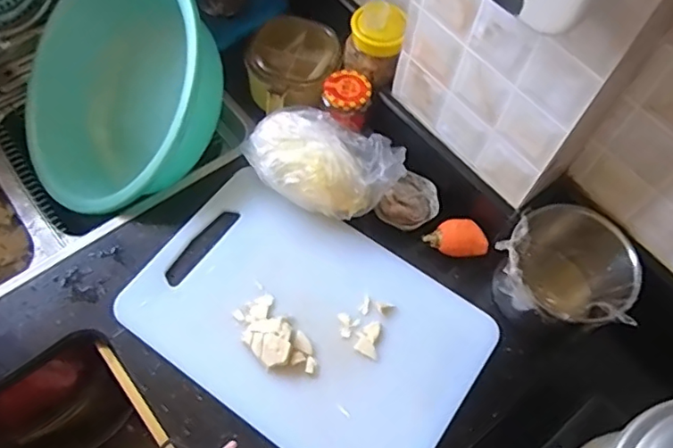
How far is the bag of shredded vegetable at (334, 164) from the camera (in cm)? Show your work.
Endpoints: (251, 133), (388, 191)
Physical size ≈ 20.8 cm
Apparent size = √((388 - 251)² + (191 - 133)²) = 149 px
Focal length ≈ 560 px
Depth = focal length × physical size / apparent size = 560 × 20.8 / 149 = 78.2 cm
